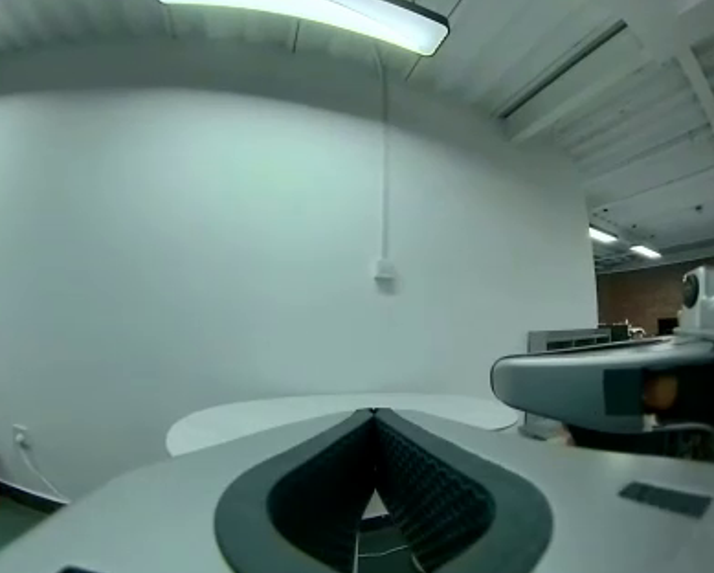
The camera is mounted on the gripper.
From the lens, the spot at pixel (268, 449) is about 75 millimetres away.
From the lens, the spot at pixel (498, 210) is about 1550 millimetres away.
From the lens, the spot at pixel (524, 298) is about 1548 millimetres away.
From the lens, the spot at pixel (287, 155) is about 1217 millimetres away.
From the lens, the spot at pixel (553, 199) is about 1746 millimetres away.
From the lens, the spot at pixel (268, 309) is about 1139 millimetres away.
